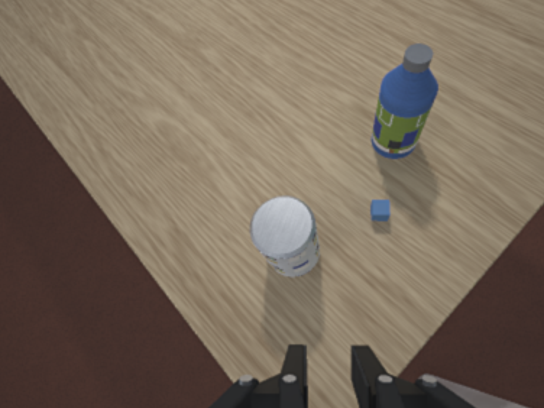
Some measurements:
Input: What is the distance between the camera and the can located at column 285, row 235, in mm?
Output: The can located at column 285, row 235 sits about 336 millimeters away.
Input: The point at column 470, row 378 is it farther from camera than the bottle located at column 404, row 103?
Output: Yes
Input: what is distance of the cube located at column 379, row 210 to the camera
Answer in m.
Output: The cube located at column 379, row 210 sits about 0.417 meters away.
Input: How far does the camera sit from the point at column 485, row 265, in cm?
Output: I'd say 38.3 centimeters.
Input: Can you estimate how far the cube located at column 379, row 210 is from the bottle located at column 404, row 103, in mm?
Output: Approximately 139 millimeters.
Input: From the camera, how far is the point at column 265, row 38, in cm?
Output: Its depth is about 62.7 centimeters.
